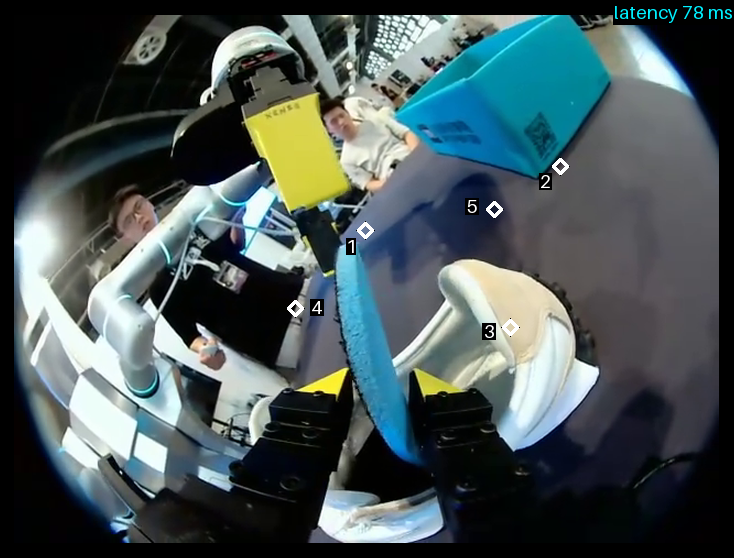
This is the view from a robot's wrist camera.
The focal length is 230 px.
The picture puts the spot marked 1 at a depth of 63.9 cm.
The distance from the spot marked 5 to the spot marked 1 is 43.2 cm.
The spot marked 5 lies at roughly 25.4 cm from the camera.
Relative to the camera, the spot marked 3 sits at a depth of 6.8 cm.
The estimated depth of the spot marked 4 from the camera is 82.9 cm.
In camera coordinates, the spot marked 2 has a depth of 18.2 cm.
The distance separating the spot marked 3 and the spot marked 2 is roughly 25.1 cm.
